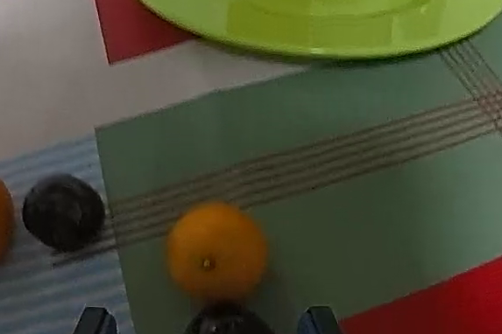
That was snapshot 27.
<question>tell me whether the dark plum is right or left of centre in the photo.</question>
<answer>Left</answer>
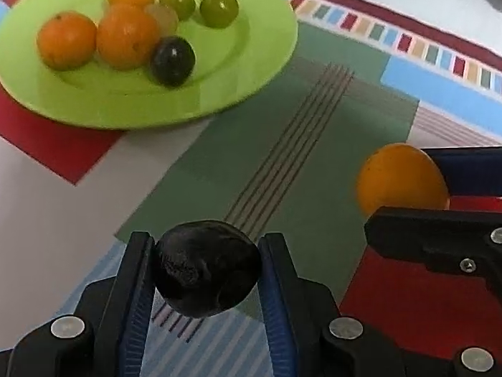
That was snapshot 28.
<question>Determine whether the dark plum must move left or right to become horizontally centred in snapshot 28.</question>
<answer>Right</answer>
